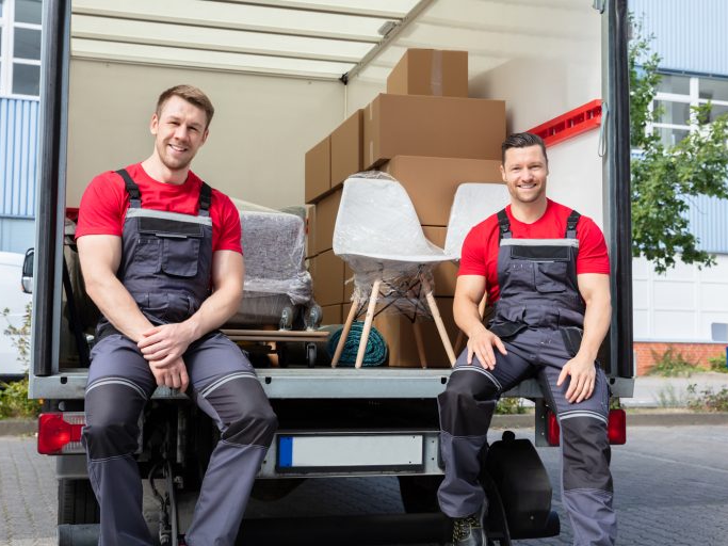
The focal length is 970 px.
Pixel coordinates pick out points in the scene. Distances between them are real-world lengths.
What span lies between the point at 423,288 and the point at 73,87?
3659 mm

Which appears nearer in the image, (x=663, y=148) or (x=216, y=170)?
(x=216, y=170)

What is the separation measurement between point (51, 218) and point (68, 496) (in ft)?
3.52

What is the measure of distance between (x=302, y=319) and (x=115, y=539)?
1949mm

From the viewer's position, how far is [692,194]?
12.3 m

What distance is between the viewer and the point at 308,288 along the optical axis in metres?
4.75

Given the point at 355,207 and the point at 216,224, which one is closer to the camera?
the point at 216,224

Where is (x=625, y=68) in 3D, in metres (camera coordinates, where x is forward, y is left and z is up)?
(3.93, -1.05, 0.82)

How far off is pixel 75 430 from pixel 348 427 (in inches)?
41.1

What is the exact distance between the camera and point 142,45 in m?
7.12

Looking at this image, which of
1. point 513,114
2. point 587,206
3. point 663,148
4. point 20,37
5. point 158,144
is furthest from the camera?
point 20,37

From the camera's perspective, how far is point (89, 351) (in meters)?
3.91

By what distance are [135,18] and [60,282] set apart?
3990 mm

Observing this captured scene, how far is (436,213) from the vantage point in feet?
16.5

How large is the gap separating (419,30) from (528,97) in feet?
5.79

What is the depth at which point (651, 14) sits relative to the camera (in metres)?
22.2

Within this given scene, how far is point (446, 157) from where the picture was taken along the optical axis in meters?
5.27

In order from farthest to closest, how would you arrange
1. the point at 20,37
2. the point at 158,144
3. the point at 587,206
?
the point at 20,37 > the point at 587,206 > the point at 158,144

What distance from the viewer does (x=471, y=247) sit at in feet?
13.0

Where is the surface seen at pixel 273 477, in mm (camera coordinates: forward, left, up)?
(3378, 315, -709)

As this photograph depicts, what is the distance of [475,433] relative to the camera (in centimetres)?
353

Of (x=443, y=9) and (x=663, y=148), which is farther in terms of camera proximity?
(x=663, y=148)

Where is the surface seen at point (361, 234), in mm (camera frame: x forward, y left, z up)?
(4829, 11, 193)
